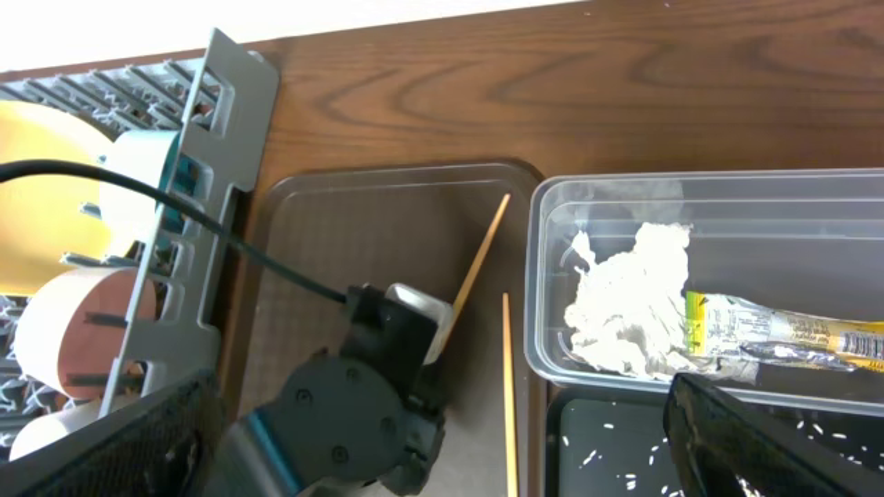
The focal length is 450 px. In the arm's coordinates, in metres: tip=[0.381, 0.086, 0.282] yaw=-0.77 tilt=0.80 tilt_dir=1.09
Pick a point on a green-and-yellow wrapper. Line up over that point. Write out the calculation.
Green-and-yellow wrapper: at (774, 332)
Where the gripper would land: (539, 404)
Error right in the image ≈ 0.161 m
Error up in the image ≈ 0.047 m
Image right, in the arm's axes = (cos(yaw), sin(yaw)) = (cos(-0.77), sin(-0.77)) = (0.718, -0.696)
Image up, in the arm's axes = (-sin(yaw), cos(yaw)) = (0.696, 0.718)
Move = error right * image right + error up * image up = 0.161 * (0.718, -0.696) + 0.047 * (0.696, 0.718) = (0.148, -0.078) m
Goal = tip + move = (0.381, 0.086) + (0.148, -0.078) = (0.529, 0.008) m
Length of the move = sqrt(0.148^2 + (-0.078)^2) = 0.167 m
Lined up to begin with (within 0.02 m)? 0.167 >= 0.02, so no
